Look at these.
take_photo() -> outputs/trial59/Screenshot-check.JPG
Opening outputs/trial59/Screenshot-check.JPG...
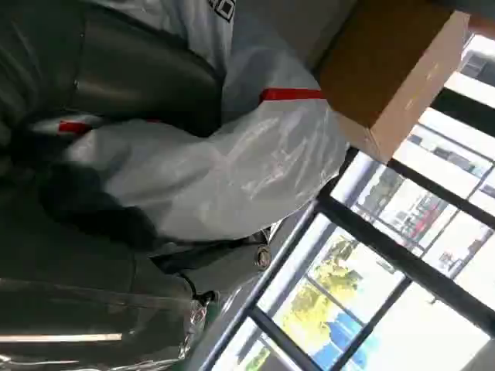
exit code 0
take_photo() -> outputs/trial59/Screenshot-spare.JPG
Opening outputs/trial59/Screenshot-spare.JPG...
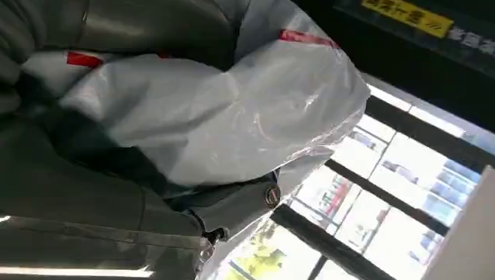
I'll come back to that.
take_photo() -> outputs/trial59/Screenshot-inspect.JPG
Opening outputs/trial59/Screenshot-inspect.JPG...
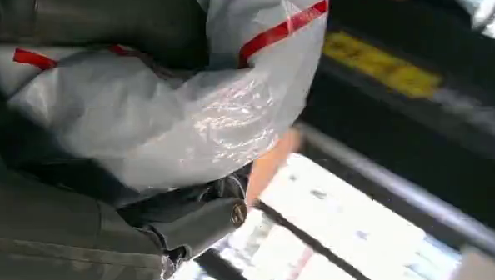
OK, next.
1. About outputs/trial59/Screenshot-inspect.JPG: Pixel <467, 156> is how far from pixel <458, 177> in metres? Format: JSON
{"answer_m": 0.018}
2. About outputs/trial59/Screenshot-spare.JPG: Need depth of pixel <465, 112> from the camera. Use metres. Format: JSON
{"answer_m": 0.328}
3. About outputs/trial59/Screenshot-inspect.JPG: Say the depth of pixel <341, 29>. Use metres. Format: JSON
{"answer_m": 0.346}
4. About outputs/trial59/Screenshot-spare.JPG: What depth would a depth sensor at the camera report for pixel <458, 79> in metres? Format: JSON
{"answer_m": 0.333}
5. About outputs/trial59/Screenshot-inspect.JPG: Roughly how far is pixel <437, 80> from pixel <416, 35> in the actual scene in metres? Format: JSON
{"answer_m": 0.046}
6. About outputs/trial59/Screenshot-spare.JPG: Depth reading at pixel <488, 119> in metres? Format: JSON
{"answer_m": 0.320}
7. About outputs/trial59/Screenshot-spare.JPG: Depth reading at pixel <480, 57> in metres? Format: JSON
{"answer_m": 0.328}
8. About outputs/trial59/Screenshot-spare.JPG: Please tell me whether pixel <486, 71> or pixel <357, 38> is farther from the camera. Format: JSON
{"answer": "pixel <357, 38>"}
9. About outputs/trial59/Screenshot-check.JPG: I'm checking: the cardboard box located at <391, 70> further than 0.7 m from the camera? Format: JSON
{"answer": false}
